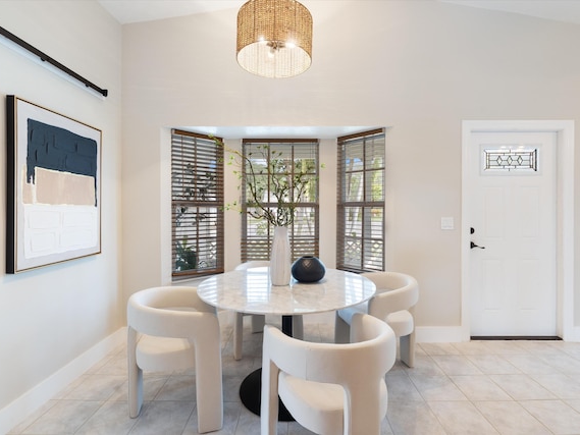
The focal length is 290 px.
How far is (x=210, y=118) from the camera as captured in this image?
2.83m

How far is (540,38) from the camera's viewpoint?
273cm

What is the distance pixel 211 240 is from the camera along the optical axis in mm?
3263

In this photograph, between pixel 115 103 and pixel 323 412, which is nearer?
pixel 323 412

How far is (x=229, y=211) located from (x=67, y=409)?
208 cm

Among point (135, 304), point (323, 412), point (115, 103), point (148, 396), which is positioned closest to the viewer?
point (323, 412)

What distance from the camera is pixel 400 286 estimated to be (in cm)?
233

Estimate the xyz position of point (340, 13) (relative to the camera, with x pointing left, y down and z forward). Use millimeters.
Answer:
(-492, -1957, 2774)

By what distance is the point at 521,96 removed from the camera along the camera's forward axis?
2.74 meters

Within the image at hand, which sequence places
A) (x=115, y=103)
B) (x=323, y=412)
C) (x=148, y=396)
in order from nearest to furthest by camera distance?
1. (x=323, y=412)
2. (x=148, y=396)
3. (x=115, y=103)

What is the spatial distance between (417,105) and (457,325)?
7.12 feet

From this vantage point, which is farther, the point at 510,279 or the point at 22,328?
the point at 510,279

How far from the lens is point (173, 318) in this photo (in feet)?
5.12

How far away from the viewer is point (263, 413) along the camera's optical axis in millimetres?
1384

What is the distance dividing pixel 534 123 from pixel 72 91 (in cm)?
403

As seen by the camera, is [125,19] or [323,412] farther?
[125,19]

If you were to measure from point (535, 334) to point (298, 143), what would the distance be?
10.4 ft

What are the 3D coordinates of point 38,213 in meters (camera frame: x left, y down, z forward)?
(1.60, -0.03, 1.87)

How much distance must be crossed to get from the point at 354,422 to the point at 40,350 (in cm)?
208

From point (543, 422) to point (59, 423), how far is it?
2.91 meters

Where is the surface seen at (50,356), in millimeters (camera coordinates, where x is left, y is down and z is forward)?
(1653, 958, 2028)

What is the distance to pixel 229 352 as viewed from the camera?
2.61 meters

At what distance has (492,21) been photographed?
8.99ft
